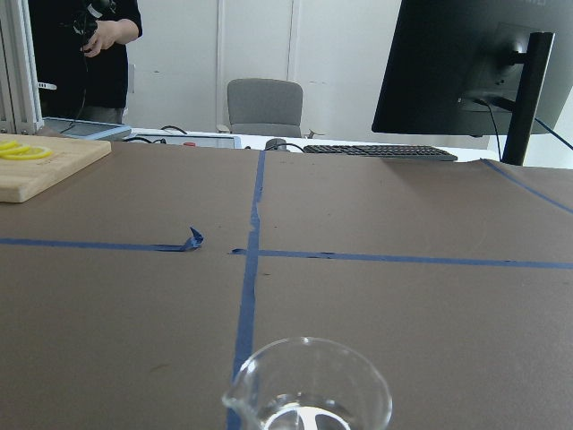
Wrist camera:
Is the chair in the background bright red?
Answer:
No, it is grey.
Check whether the monitor seen at (466, 73) lies at a greater depth than the point at (363, 369). Answer in JSON.
Answer:
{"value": true}
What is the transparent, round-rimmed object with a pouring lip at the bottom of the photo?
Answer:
It is a beaker.
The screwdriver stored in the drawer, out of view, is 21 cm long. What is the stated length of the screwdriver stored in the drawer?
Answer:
The screwdriver is stated to be 21 cm long.
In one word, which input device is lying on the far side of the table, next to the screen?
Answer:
Keyboard
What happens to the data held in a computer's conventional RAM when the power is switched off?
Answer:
The data is lost, because conventional RAM is volatile memory.
